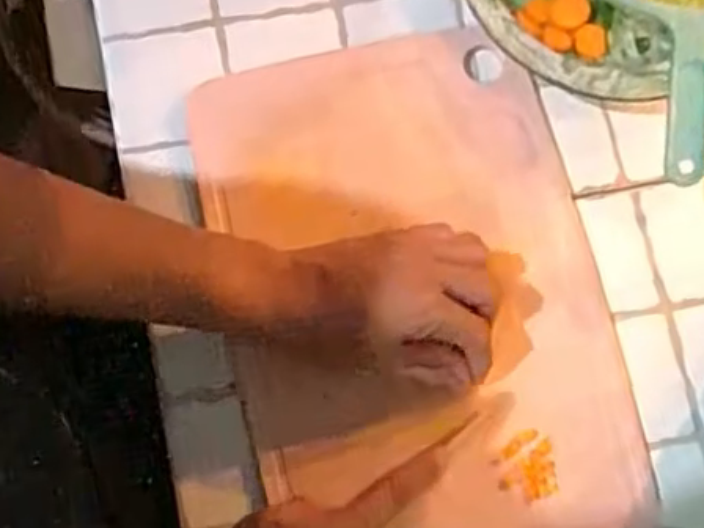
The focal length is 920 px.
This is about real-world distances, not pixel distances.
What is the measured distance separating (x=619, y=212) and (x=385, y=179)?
0.525 feet

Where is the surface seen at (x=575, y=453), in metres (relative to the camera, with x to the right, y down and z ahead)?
(0.138, 0.118, 0.591)

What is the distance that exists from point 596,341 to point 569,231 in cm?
7.4

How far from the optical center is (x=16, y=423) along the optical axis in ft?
1.35

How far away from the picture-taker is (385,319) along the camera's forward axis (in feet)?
1.67

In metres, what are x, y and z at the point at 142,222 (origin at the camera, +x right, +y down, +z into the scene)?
(-0.111, -0.022, 0.475)

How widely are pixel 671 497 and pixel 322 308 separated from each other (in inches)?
10.16

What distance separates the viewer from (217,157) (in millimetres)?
602

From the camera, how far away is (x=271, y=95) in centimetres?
60.6

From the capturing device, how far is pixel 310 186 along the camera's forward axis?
60.3 cm

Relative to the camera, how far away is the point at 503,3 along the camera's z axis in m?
0.63

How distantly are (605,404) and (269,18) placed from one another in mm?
339

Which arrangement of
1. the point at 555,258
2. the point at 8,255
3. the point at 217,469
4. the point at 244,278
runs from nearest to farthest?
the point at 8,255
the point at 244,278
the point at 217,469
the point at 555,258

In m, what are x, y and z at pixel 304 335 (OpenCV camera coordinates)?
(-0.027, 0.040, 0.509)

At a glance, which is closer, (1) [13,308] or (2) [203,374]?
(1) [13,308]

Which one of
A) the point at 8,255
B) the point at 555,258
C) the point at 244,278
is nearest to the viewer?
the point at 8,255

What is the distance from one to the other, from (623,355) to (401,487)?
192 mm

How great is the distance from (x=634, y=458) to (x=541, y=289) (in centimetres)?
11.8

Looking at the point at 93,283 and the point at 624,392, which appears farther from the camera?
the point at 624,392

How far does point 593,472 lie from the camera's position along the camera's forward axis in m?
0.59

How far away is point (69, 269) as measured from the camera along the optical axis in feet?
1.43

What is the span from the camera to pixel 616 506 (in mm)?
587

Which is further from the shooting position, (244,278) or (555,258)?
(555,258)
